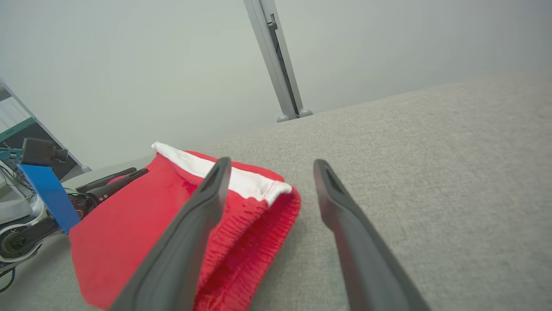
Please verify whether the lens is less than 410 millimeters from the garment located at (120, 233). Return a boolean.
True

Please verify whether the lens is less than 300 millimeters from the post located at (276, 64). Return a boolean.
False

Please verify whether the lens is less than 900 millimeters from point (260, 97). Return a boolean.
True

